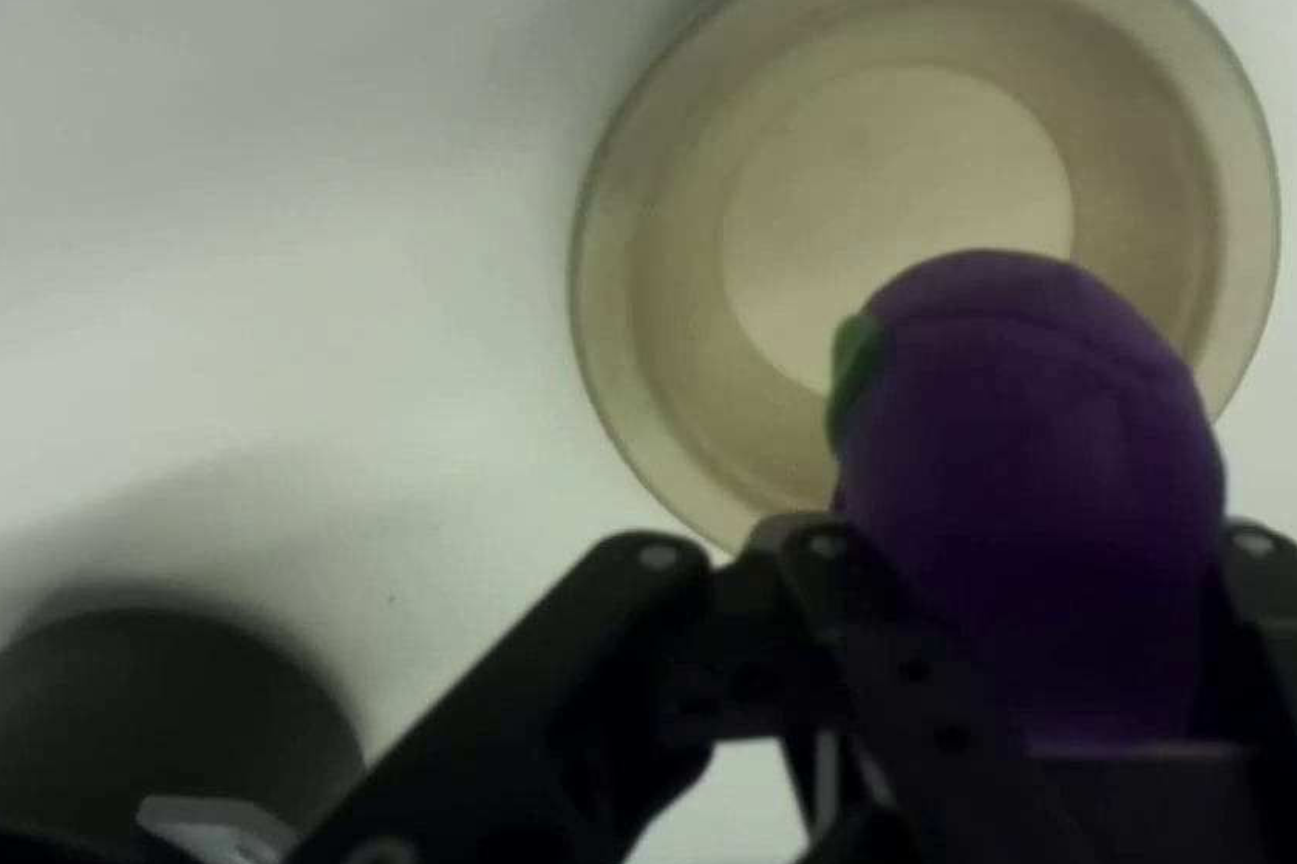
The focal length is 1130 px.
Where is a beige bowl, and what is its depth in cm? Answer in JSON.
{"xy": [951, 87], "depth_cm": 27.0}
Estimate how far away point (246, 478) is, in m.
0.30
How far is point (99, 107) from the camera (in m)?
0.26
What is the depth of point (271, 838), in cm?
24.0
